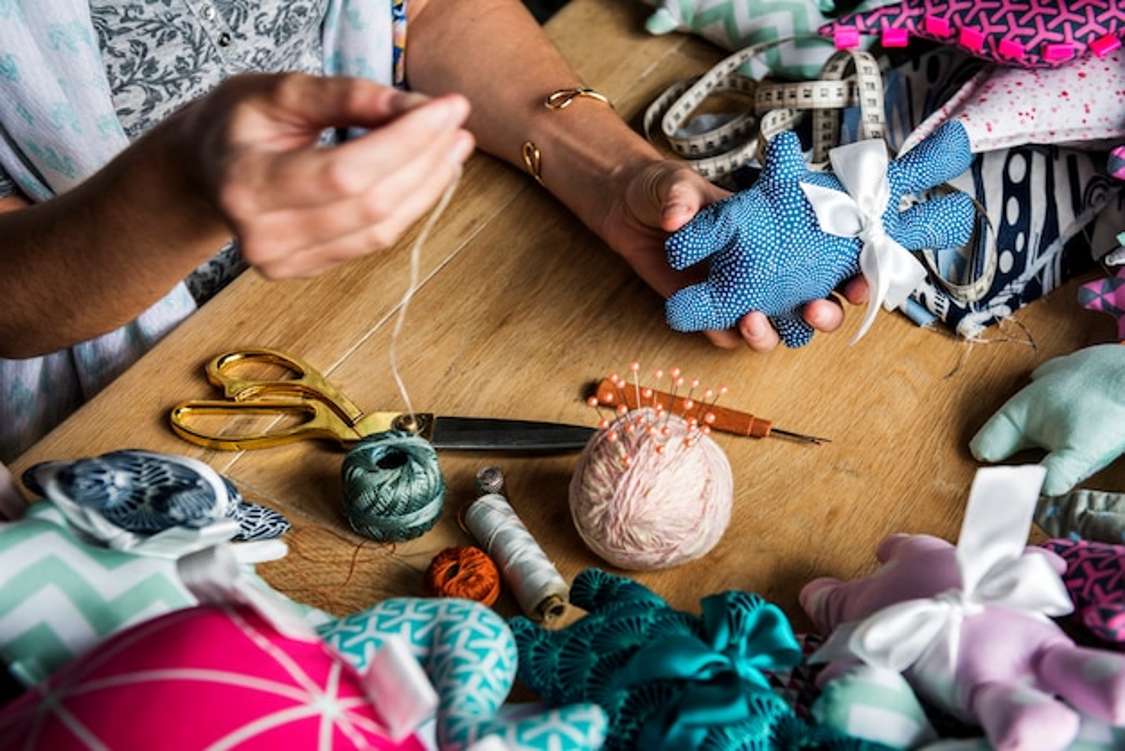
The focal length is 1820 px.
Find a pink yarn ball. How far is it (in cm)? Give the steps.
Location: (651, 493)
Edge pixels: (570, 505), (732, 480)
Size in pixels = √((732 - 570)² + (505 - 480)²) = 164 px
Physical size ≈ 8.1 cm
Depth = focal length · physical size / size in pixels = 1820 · 8.1 / 164 = 89.9 cm
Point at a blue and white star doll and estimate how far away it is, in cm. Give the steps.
Location: (820, 234)
Edge pixels: (669, 299), (971, 162)
Size in pixels = √((971 - 669)² + (299 - 162)²) = 332 px
Physical size ≈ 17.8 cm
Depth = focal length · physical size / size in pixels = 1820 · 17.8 / 332 = 97.6 cm
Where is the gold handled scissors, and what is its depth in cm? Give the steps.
Location: (338, 414)
Edge pixels: (177, 406), (586, 439)
Size in pixels = √((586 - 177)² + (439 - 406)²) = 410 px
Physical size ≈ 22.1 cm
Depth = focal length · physical size / size in pixels = 1820 · 22.1 / 410 = 98.1 cm
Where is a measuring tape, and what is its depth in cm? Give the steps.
Location: (766, 110)
Edge pixels: (646, 130), (881, 90)
Size in pixels = √((881 - 646)² + (130 - 90)²) = 238 px
Physical size ≈ 14.5 cm
Depth = focal length · physical size / size in pixels = 1820 · 14.5 / 238 = 110.9 cm
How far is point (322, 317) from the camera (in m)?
1.034
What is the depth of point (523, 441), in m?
0.966
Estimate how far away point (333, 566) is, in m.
0.926
